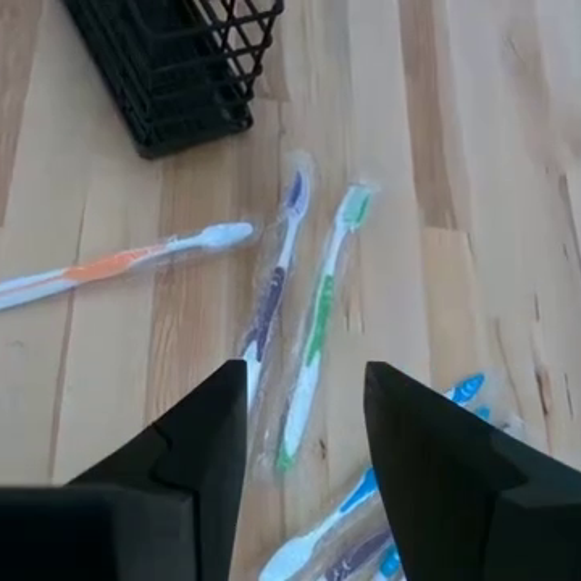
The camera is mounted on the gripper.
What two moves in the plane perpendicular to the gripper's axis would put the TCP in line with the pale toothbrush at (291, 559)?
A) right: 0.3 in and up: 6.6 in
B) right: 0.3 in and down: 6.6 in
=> B
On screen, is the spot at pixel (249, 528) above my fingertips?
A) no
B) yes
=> A
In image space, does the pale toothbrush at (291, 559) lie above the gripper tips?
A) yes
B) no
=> B
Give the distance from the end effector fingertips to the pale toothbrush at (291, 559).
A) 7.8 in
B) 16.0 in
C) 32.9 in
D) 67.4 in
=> A
